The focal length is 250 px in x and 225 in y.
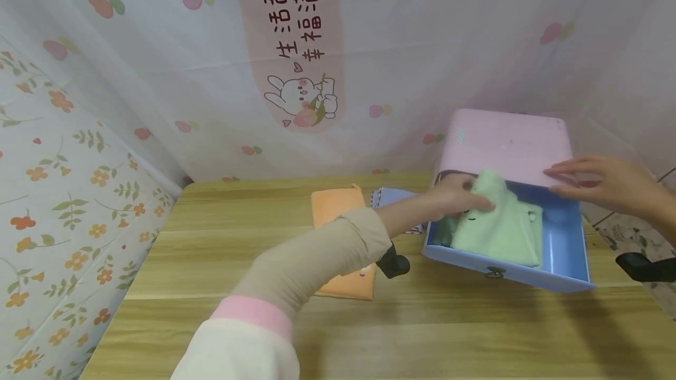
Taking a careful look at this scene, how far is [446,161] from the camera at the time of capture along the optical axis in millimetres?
423

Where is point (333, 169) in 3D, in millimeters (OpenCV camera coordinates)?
(-3, -64, 682)

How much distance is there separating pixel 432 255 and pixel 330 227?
0.631 ft

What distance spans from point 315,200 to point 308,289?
1.347 ft

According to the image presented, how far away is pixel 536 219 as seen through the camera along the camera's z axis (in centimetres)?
38.1

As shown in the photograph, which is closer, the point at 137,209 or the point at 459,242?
the point at 459,242

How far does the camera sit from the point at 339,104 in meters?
0.532

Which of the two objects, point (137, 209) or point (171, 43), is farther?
point (137, 209)

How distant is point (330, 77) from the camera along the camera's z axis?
0.484 meters

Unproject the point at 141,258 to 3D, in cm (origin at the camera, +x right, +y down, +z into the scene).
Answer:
(-43.6, 17.0, 56.1)

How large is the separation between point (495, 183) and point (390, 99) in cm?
29.2

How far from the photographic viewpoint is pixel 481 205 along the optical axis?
1.049ft

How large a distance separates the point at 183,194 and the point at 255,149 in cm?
25.8

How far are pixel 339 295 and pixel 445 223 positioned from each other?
250mm

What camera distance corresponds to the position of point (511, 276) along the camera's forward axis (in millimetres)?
344

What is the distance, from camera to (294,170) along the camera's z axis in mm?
677

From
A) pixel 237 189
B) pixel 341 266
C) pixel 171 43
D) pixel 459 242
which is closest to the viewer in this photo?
pixel 341 266

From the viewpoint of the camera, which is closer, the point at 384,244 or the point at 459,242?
the point at 384,244

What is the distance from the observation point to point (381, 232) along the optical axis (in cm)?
25.7

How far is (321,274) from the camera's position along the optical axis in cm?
22.8

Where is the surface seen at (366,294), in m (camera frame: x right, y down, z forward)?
(0.063, 0.221, 0.477)

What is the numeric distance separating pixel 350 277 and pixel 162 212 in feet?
1.620

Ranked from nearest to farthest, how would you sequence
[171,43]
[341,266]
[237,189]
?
[341,266]
[171,43]
[237,189]
